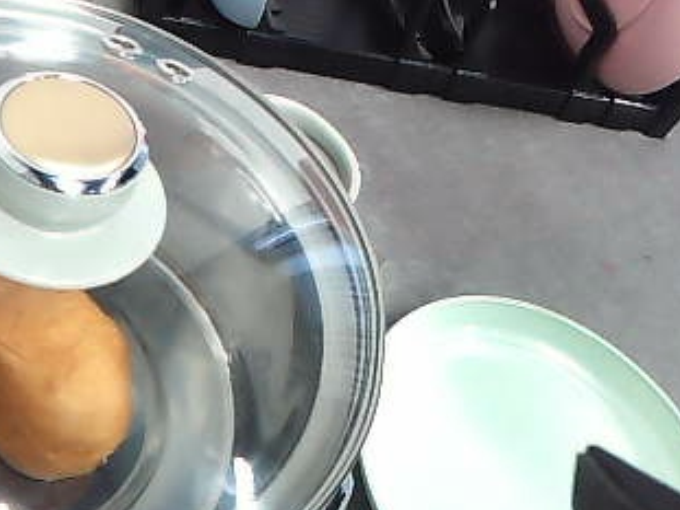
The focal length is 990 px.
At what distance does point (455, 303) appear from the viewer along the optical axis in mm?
544

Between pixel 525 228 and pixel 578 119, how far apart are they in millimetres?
135

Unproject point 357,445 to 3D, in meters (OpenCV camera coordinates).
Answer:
(0.005, 0.062, 0.325)

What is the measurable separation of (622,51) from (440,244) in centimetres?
20.5

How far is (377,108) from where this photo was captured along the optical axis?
661mm

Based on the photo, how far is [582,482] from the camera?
127mm

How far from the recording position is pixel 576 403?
564 millimetres

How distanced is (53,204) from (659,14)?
50.1cm

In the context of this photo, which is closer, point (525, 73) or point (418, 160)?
point (418, 160)

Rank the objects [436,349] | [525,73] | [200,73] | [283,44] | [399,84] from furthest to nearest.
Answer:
[525,73]
[399,84]
[283,44]
[436,349]
[200,73]

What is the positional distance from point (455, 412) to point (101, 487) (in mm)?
210

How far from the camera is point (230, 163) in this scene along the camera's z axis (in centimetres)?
39.3

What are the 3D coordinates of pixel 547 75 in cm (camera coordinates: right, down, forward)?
(14.9, -13.0, 73.6)

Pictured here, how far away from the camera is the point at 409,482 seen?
487mm

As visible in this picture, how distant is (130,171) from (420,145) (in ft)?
1.311

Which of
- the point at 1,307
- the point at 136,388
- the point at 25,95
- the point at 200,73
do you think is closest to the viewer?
the point at 25,95

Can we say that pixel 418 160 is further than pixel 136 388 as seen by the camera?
Yes

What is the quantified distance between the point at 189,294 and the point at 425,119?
0.288m

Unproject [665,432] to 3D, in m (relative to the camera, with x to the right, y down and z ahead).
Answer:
(0.175, 0.096, 0.560)

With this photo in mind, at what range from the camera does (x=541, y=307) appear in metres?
0.568

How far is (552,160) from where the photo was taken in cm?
70.0

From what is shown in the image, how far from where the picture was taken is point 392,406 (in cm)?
51.0

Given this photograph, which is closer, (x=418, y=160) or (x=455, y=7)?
(x=418, y=160)
